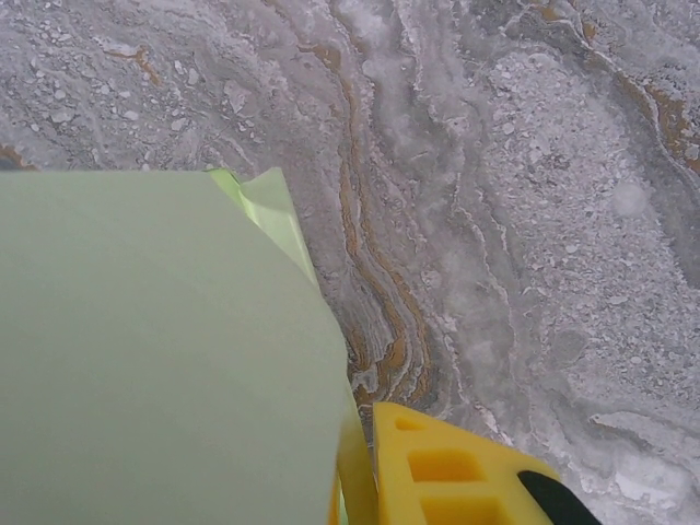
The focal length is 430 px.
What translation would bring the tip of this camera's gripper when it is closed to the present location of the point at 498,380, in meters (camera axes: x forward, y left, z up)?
(0.045, -0.047, -0.003)

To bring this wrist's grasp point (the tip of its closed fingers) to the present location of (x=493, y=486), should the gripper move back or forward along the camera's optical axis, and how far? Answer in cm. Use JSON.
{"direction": "back", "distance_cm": 3.3}

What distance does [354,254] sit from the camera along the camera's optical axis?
14.0 cm

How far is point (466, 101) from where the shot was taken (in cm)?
14.5

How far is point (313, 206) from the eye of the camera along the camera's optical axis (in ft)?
0.461

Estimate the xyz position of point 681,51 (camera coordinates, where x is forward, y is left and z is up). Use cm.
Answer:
(14.9, -11.6, 7.4)

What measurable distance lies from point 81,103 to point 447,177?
0.124 m

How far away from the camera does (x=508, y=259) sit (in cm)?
14.2

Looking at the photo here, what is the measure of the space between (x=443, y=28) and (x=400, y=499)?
5.76 inches

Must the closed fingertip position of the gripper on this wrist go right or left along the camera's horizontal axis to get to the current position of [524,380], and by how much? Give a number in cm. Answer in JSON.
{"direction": "right", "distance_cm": 5.5}

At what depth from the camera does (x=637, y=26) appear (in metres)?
0.149

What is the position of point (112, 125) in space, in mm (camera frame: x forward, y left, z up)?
(140, 79, 46)

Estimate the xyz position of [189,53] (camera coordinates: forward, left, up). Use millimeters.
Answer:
(143, 55, 71)

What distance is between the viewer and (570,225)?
143mm

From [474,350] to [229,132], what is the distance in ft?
0.354

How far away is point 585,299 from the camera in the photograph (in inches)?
5.57

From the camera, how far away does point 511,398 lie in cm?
13.8

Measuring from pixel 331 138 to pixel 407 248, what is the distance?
4.5cm

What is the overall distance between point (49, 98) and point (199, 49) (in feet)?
0.170

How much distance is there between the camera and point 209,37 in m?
0.144

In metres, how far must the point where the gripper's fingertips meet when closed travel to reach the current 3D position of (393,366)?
0.046

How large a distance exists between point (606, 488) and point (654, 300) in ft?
0.209
